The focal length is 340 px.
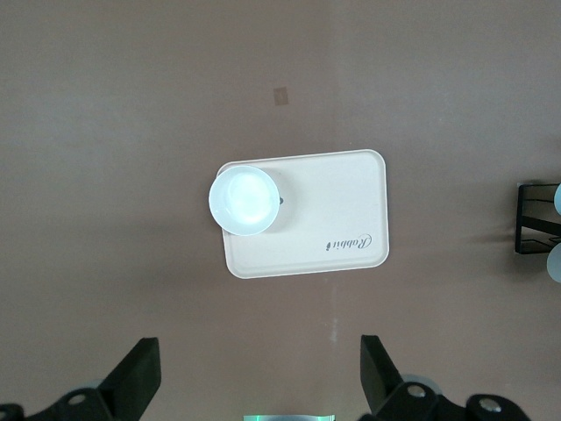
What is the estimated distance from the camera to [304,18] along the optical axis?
0.576 m

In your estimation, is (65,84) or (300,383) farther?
(300,383)

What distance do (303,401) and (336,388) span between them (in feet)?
0.237

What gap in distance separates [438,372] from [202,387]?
0.484 m

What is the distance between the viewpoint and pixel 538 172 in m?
0.618

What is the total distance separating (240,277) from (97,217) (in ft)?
0.957

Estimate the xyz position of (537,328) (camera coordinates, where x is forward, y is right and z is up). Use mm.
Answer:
(669, 506, -227)

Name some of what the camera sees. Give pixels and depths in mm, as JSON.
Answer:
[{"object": "beige tray", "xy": [343, 210], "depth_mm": 630}]

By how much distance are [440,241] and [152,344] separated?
609mm

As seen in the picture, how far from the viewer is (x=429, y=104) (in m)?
0.599

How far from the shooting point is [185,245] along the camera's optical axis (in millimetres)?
644

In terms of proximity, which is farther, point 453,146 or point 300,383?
point 300,383

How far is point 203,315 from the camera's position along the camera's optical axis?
0.668 meters

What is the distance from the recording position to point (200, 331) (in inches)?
26.52

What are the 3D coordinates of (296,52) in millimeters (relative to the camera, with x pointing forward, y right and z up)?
(586, 23, 281)

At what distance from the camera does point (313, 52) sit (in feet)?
1.921

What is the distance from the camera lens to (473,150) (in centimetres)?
61.2

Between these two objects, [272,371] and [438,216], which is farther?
[272,371]
